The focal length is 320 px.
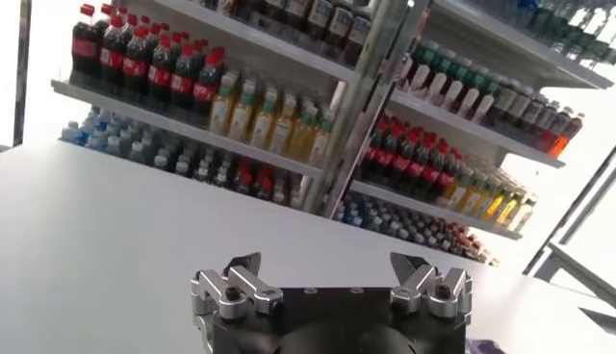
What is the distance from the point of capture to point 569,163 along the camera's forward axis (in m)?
1.944

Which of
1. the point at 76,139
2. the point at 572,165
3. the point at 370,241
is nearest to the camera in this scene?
the point at 370,241

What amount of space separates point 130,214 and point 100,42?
0.782 meters

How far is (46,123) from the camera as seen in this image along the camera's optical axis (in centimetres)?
140.4

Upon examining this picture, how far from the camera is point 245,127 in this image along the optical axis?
108.6 centimetres

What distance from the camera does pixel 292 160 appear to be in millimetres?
1125

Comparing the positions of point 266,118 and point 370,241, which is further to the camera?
point 266,118

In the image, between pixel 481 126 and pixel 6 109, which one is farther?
pixel 6 109

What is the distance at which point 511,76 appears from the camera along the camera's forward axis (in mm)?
1477

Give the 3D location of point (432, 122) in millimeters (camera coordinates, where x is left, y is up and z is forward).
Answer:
(-596, 285, 1517)

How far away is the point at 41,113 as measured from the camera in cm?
139.1

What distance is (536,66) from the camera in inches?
51.99

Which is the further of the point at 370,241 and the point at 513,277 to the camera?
the point at 513,277

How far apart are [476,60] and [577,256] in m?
0.893

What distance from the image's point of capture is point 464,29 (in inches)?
47.69

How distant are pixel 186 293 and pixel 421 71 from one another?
1.064 metres

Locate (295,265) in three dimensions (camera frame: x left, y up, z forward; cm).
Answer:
(2.0, -12.6, 48.0)

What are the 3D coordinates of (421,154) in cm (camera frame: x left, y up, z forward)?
(-43.4, 10.6, 121.8)

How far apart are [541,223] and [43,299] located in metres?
2.561

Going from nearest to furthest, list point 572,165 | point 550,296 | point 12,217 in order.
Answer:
point 12,217 → point 550,296 → point 572,165

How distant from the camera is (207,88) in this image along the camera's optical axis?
1.021 m

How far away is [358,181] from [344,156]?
177 millimetres

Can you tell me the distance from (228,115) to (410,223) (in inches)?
35.91
